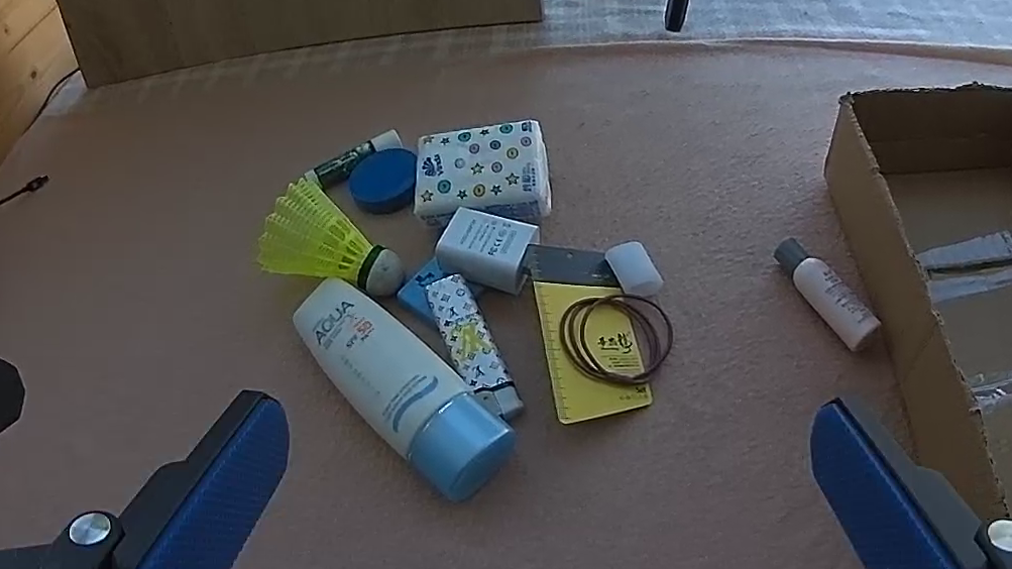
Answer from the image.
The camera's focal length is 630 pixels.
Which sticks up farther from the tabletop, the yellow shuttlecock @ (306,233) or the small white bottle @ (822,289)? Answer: the yellow shuttlecock
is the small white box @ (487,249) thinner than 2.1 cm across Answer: no
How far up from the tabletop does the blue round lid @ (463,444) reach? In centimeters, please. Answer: about 3.0 cm
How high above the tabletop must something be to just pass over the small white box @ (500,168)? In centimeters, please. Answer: about 4.2 cm
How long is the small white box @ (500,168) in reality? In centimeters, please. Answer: about 7.6 cm
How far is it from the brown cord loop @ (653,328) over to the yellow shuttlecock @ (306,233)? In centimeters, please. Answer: about 19.2 cm
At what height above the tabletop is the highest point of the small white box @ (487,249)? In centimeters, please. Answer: about 2.9 cm
